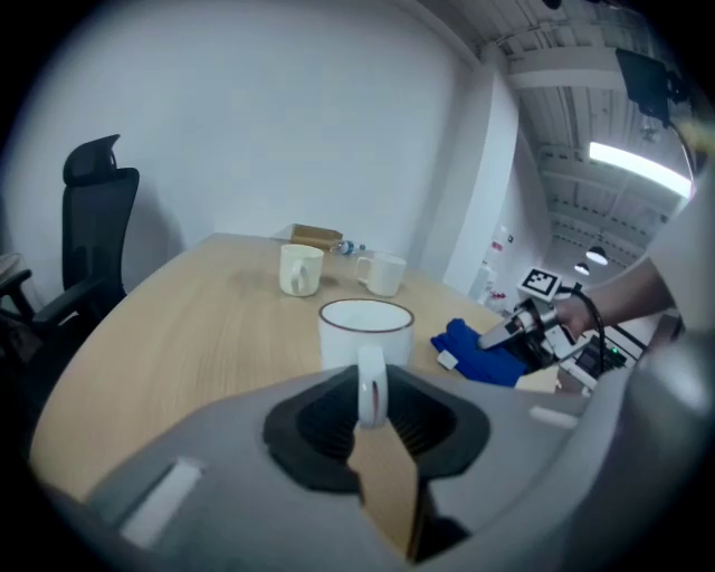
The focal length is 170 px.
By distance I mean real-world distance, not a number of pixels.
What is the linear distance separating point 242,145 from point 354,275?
755mm

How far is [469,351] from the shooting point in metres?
0.235

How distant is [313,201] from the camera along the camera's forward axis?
0.763 m

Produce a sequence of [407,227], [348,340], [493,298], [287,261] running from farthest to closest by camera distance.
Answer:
[493,298], [407,227], [287,261], [348,340]

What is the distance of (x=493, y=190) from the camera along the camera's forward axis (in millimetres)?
960

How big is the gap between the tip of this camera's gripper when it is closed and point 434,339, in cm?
22.1

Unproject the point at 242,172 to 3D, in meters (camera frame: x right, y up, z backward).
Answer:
(-0.528, 0.494, -0.564)

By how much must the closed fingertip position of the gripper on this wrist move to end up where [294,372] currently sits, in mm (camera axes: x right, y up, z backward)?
(-88, -49, -65)

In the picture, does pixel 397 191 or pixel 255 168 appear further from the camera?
pixel 397 191

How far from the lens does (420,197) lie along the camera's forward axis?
1.008 meters

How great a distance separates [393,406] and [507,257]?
3094mm

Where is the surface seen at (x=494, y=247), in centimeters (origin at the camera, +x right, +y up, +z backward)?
(127.0, 36.4, -137.3)

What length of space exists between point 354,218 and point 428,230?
58.8 centimetres

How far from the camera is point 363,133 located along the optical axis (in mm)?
696

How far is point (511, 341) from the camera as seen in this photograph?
21.7 centimetres

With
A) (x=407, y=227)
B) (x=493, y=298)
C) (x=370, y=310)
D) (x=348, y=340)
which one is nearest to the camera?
(x=348, y=340)

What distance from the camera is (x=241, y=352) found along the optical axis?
0.568ft

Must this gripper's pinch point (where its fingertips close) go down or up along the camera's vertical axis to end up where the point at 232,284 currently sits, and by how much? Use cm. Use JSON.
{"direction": "up", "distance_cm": 5.5}

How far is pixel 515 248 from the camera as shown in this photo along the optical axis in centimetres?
220.1

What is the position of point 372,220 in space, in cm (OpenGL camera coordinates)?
(5.4, 37.5, -94.1)

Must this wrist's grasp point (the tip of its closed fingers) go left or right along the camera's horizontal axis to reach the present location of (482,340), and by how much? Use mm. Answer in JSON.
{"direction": "right", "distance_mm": 188}

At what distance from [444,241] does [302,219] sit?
907 mm

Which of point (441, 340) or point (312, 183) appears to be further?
point (312, 183)

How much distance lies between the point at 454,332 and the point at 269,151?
0.938 m

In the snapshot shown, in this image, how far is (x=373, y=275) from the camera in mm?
420

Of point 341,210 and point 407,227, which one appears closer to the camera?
point 341,210

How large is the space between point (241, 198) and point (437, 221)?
1.190 meters
